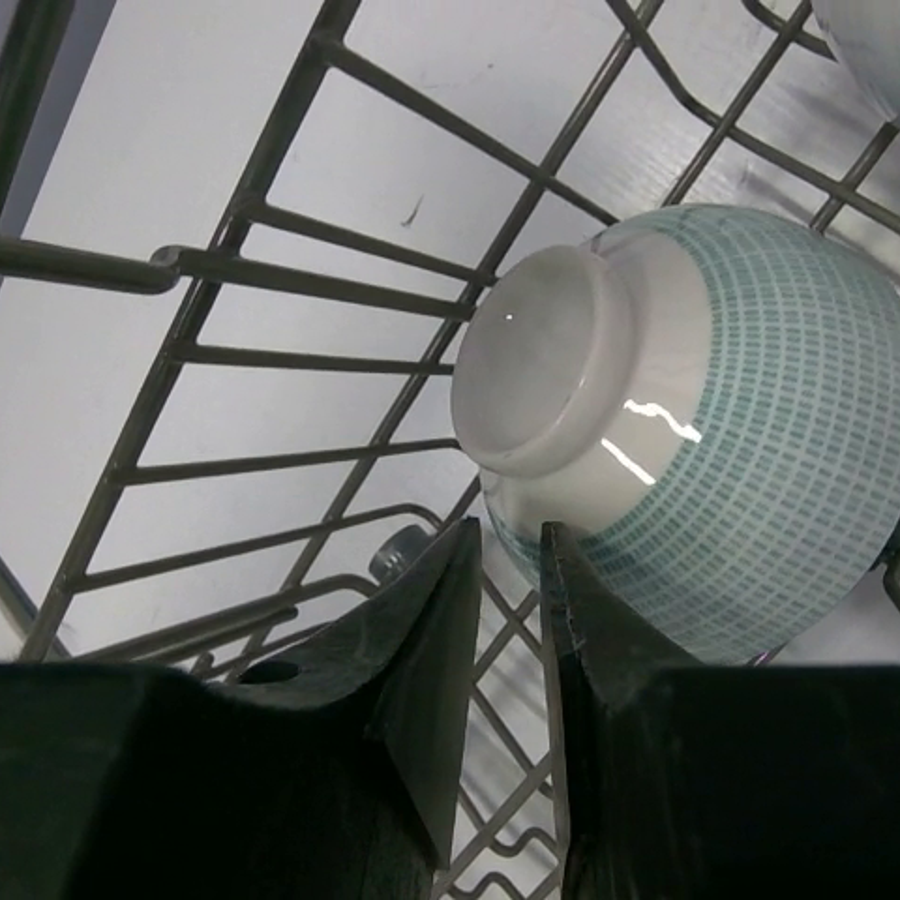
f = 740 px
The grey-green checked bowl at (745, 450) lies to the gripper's right.
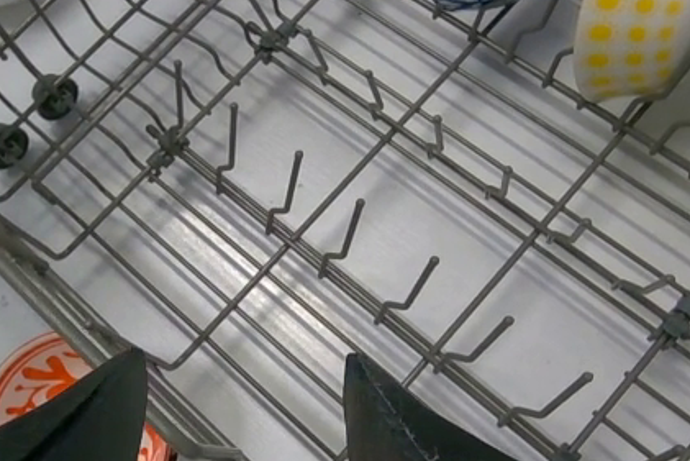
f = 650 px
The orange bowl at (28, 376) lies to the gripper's left.
